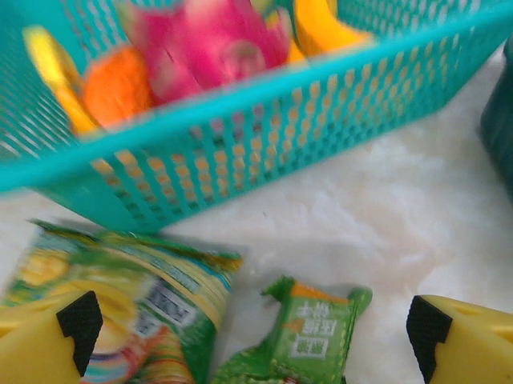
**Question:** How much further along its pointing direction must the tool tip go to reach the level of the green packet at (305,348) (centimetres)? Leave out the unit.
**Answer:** 3

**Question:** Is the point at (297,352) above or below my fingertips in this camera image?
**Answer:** below

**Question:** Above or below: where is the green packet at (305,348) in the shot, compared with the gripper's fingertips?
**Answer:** below

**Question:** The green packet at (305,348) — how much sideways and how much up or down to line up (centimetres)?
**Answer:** right by 2; down by 5

